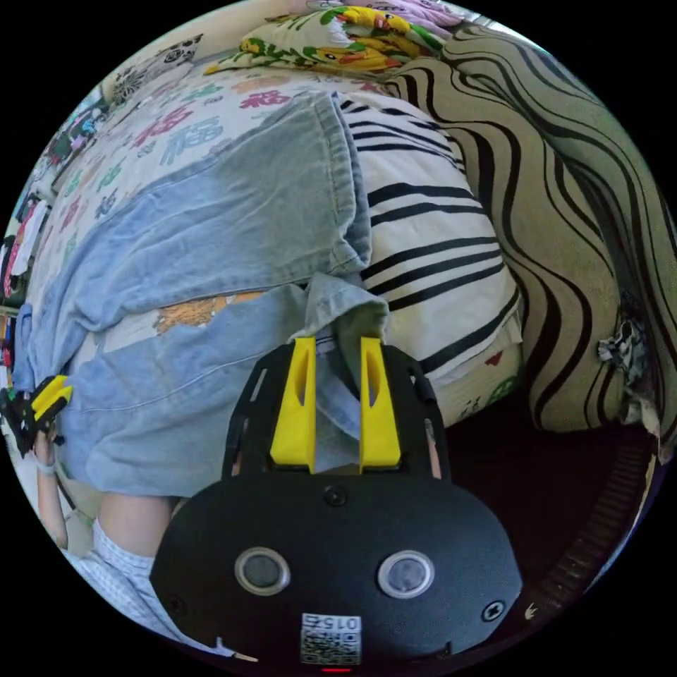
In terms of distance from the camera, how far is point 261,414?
0.07 metres

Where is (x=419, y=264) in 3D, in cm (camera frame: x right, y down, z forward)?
(5.7, -5.9, 13.3)

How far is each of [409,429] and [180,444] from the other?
0.26 metres

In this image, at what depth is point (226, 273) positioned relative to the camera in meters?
0.19

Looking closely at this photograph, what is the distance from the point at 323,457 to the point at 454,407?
20.1 cm

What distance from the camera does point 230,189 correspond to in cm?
18.6

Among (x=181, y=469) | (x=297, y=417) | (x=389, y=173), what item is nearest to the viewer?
(x=297, y=417)

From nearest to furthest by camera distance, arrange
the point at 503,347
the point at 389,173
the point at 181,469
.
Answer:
the point at 389,173
the point at 181,469
the point at 503,347

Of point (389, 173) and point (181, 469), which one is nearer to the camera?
point (389, 173)

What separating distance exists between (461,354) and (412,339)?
0.164 ft

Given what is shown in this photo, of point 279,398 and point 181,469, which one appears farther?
point 181,469

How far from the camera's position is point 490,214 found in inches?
9.69

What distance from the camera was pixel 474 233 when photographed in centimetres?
14.6

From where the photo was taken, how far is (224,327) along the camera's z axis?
19.3cm

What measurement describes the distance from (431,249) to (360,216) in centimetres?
5.9

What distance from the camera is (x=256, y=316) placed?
0.637 feet

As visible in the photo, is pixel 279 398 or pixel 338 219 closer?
pixel 279 398

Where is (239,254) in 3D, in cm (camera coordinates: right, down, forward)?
(-11.5, -10.1, 19.5)

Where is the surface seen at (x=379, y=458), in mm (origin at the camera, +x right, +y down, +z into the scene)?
(13, 38, 60)

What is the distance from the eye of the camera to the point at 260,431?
6.7 centimetres

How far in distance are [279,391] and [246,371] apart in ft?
0.43

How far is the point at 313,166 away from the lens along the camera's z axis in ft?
0.42

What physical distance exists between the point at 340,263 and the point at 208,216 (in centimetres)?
19.9
